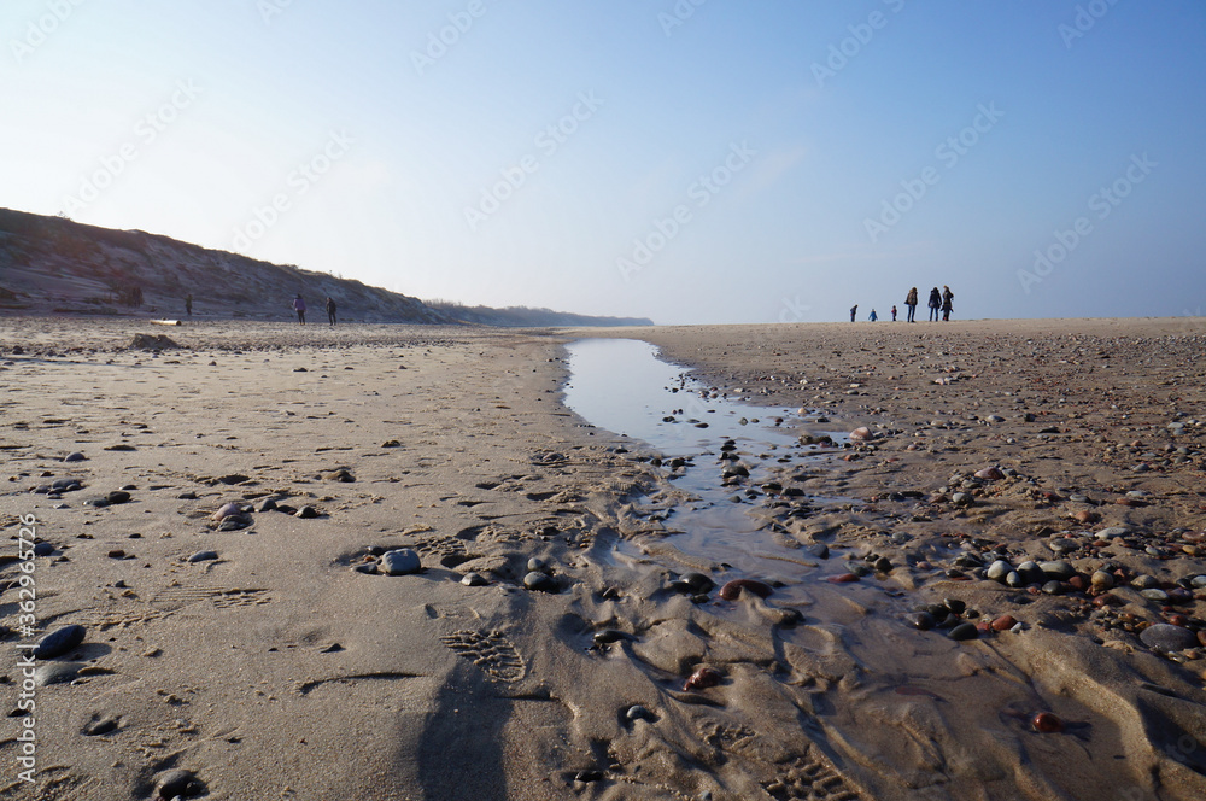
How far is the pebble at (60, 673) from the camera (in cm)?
230.7
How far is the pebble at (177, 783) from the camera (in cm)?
181.2
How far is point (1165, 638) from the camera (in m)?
2.90
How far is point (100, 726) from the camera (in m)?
2.05
